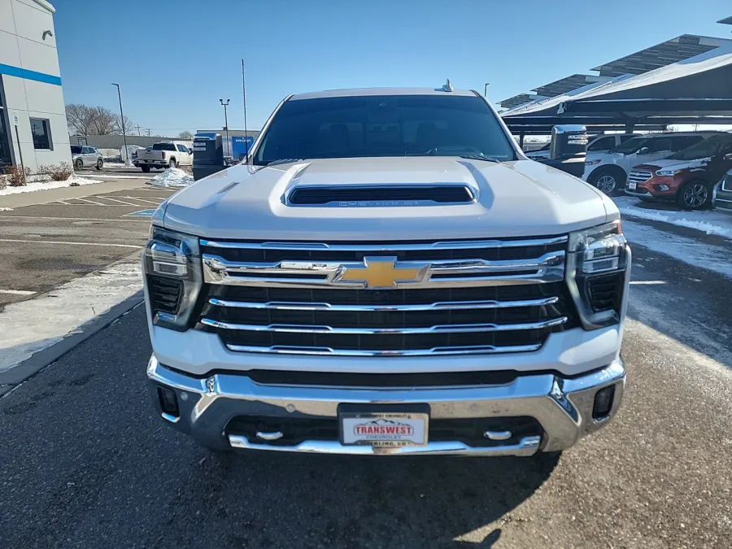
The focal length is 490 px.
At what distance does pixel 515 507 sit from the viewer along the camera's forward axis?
2.33 meters

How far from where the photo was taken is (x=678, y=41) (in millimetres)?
24031

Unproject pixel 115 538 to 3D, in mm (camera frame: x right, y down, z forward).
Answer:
(-1084, 1146, 2133)

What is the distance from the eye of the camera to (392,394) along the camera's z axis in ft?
6.20

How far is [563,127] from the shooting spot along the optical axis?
340 centimetres

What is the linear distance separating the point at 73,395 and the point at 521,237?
124 inches

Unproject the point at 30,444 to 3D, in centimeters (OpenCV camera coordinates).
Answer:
(-192, 97, 282)

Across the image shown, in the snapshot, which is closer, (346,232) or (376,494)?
(346,232)

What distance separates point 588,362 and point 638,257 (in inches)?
253

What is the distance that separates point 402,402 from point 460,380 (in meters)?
0.25

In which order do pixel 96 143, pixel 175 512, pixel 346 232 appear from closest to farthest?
1. pixel 346 232
2. pixel 175 512
3. pixel 96 143

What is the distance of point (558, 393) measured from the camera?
190 centimetres

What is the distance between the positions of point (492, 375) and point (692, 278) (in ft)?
18.5

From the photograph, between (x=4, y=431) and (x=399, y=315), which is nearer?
(x=399, y=315)

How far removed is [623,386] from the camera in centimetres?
205

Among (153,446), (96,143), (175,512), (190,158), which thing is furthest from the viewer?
(96,143)

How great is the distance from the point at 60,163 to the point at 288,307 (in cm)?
2310

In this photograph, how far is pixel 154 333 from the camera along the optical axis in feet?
6.86

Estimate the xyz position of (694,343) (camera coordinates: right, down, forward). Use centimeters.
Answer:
(281, 59, 420)

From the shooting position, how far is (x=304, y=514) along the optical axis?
2.28 metres

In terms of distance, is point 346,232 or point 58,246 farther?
point 58,246

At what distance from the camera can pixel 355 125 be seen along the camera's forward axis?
3.50 meters

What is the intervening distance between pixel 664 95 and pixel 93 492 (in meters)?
22.7
